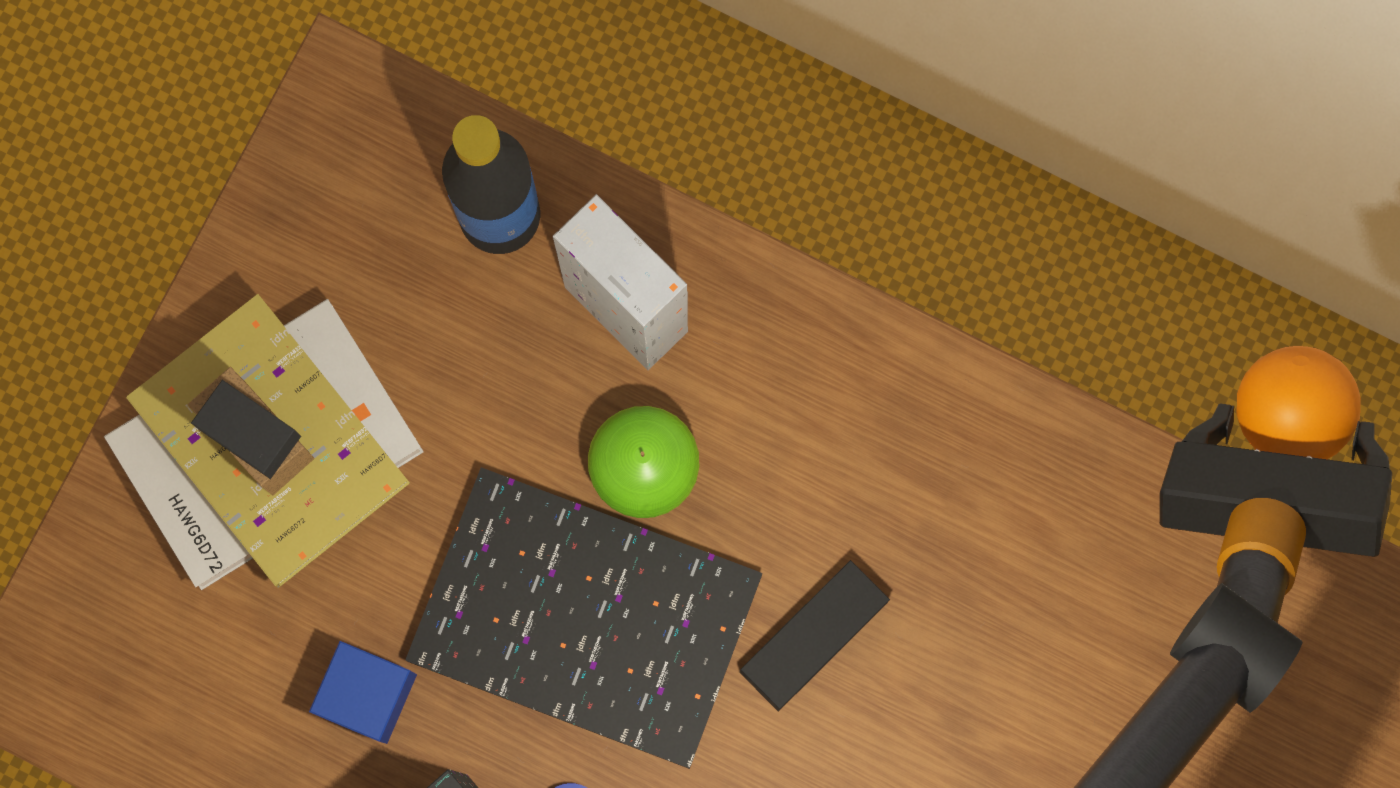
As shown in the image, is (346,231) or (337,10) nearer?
(346,231)

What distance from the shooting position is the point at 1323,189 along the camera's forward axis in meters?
2.469

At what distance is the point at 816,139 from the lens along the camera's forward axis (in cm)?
283.4

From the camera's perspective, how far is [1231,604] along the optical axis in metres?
1.737

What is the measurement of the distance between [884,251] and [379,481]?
3.032 ft

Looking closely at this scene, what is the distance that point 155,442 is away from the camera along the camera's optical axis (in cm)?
203.3

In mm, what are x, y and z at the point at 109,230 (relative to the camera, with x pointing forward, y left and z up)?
(2818, 584, 162)

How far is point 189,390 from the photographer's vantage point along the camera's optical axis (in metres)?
2.023

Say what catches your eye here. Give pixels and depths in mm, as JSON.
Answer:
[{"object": "bottle", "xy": [490, 187], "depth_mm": 1916}]

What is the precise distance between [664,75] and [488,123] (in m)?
1.001

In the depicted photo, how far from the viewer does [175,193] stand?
2.824 m

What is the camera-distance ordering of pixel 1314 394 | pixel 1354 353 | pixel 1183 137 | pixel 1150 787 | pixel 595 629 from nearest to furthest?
pixel 1150 787
pixel 1314 394
pixel 595 629
pixel 1183 137
pixel 1354 353

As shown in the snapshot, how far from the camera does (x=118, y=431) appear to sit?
6.675 feet

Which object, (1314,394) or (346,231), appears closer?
(1314,394)

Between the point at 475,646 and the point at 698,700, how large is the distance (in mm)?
162

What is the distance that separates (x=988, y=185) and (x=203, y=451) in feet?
3.481

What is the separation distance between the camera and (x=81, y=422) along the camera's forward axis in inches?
109.80

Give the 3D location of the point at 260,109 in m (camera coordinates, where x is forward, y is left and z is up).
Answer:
(2.838, 0.438, 0.283)
